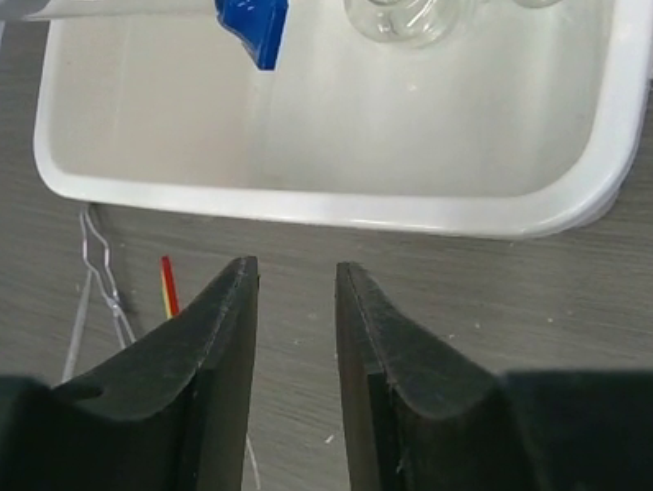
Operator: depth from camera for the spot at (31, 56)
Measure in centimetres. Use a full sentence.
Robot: In this image, the depth of the spot at (31, 56) is roughly 68.9 cm.
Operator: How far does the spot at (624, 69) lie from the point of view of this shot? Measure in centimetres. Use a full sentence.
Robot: From where the picture was taken, the spot at (624, 69) is about 22.0 cm away.
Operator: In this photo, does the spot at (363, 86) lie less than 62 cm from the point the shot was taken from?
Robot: Yes.
